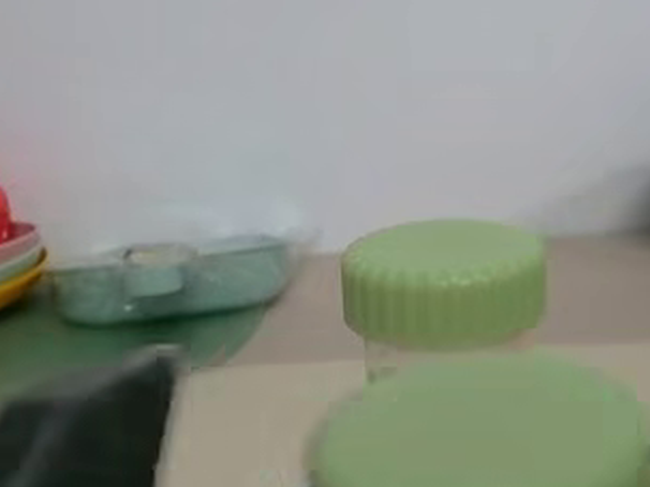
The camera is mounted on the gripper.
I wonder if point (593, 389) is further away from the camera than point (548, 63). nope
From where this photo was taken, how far away is point (393, 393) (mm)? 96
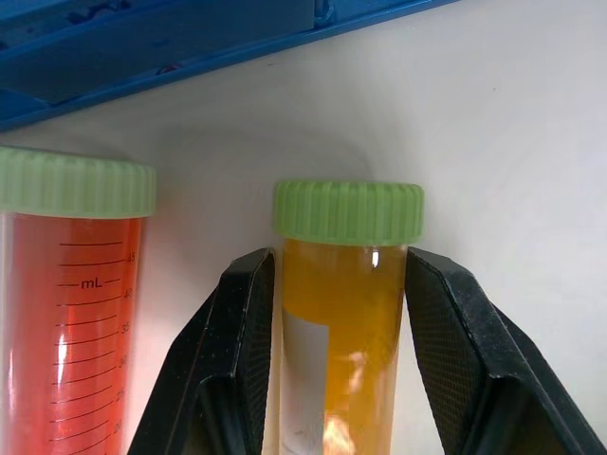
From where this photo was taken, how far away is the red tube seen at (65, 293) (mm)? 89
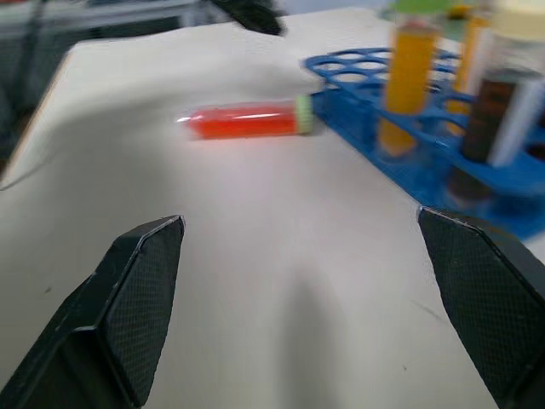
From where this photo was taken, how far away is the tube seen at (243, 121) (mm)? 298
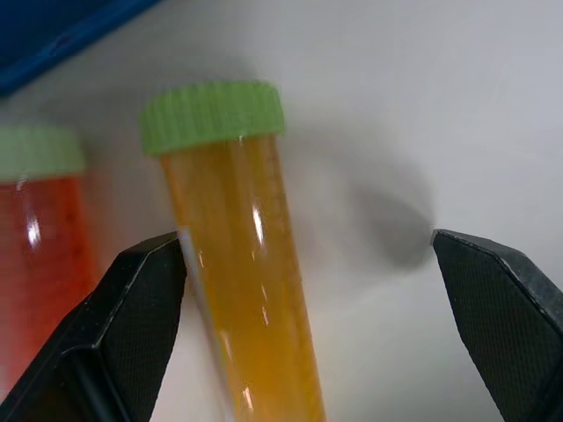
From where this photo was taken, how far away is the green cap seen at (213, 113) (mm)? 77
